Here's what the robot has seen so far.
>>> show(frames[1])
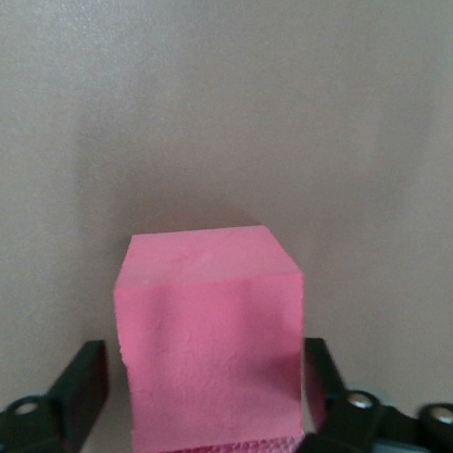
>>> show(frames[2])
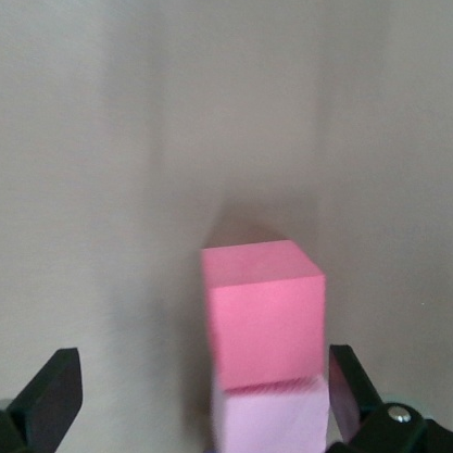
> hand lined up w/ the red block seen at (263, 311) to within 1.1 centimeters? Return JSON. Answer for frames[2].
{"result": false}
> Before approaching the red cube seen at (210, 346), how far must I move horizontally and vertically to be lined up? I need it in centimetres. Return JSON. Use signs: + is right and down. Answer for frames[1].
{"right_cm": 0.4, "down_cm": -1.9}
